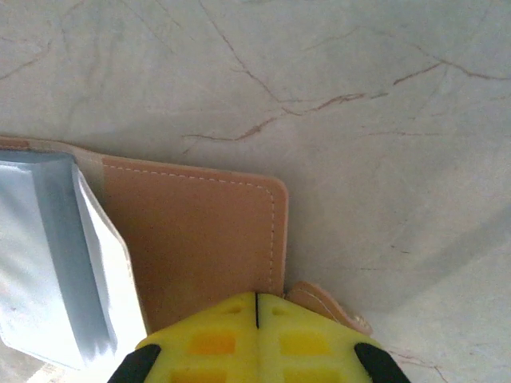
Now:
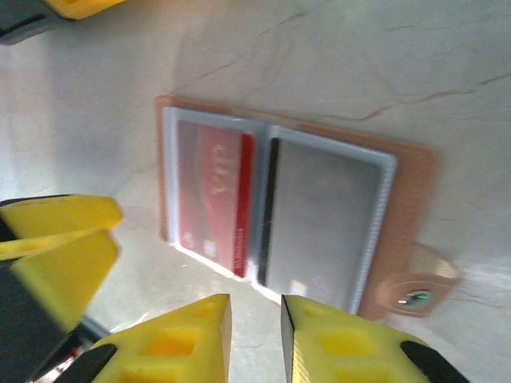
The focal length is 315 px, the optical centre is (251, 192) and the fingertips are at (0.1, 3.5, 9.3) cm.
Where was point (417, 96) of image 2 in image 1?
[309, 104]
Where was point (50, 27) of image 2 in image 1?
out of view
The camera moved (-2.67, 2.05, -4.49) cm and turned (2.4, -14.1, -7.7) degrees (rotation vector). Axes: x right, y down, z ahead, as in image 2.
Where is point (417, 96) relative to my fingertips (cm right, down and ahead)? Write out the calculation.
Match in image 1: (309, 104)
Lens distortion: small
With the camera's turn undone = (309, 104) rotated by (-2.4, 14.1, 7.7) degrees = (405, 126)
Disparity in y = 126 - 96 = 30 px
Pixels from centre = 126 - 192 = -66 px
Depth = (focal length * move down - pixels from centre * move ahead) / disparity = (315 * 2.05 - (-66) * (-4.49)) / 30 = (645.75 - 296.34) / 30 = 349.41 / 30 = 11.6 cm
Right of the camera = (x - centre x) * depth / focal length = (417 - 251) * 11.6 / 315 = 6.1 cm
Down from the camera = (y - centre y) * depth / focal length = (96 - 192) * 11.6 / 315 = -3.5 cm
Offset = (right, down, depth) - fingertips = (6.1, -3.5, 11.6) - (0.1, 3.5, 9.3) = (6.0, -7.0, 2.3) cm
Between the fingers? no
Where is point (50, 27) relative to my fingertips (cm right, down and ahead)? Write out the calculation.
Match in image 1: out of view, so can't triangulate
Estimated depth ~ 20.8 cm
Right of the camera ~ -13.5 cm
Down from the camera ~ -11.1 cm
Offset = (right, down, depth) - fingertips = (-13.5, -11.1, 20.8) - (0.1, 3.5, 9.3) = (-13.6, -14.6, 11.5) cm
Between the fingers? no
